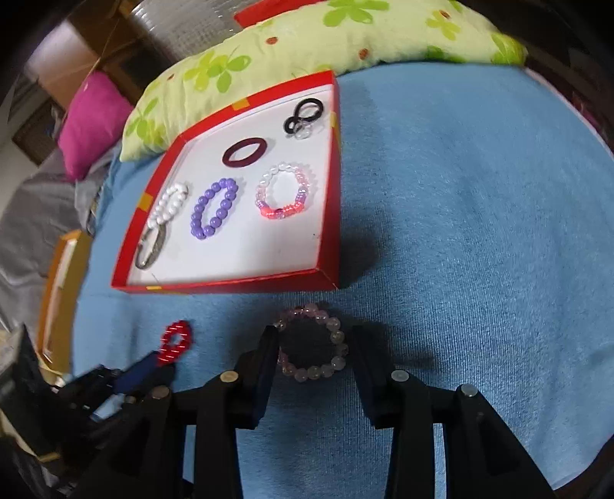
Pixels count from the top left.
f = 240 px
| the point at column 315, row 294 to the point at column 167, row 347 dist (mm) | 132 |
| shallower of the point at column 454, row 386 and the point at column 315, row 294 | point at column 454, row 386 |
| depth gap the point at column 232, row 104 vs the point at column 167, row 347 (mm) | 95 |
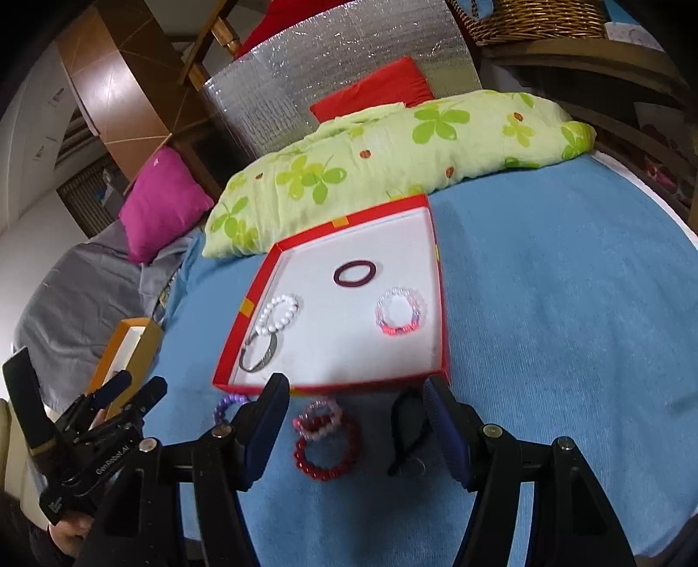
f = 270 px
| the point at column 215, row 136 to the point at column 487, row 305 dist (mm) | 1205 |
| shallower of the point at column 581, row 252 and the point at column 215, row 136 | point at column 581, row 252 |
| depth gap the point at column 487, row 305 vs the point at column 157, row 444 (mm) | 161 |
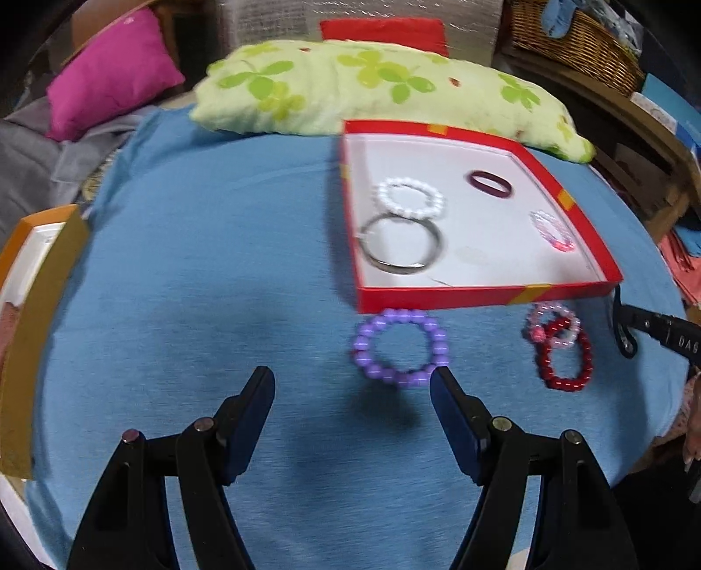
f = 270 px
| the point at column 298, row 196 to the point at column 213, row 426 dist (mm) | 224 |
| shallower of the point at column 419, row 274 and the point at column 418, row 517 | point at column 418, row 517 |
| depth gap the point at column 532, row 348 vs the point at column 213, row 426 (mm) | 91 |
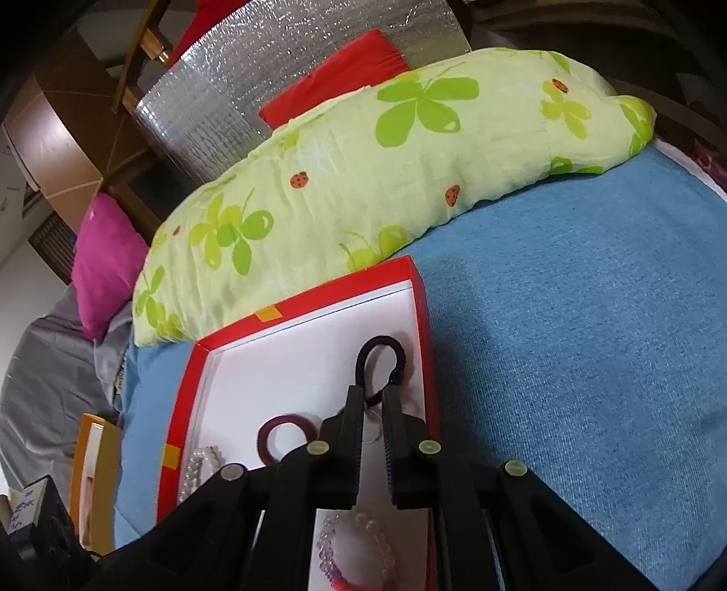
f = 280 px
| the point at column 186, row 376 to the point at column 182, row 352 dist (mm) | 160 |
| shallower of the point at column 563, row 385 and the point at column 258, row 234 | point at column 563, row 385 |
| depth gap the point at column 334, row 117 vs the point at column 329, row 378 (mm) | 33 |
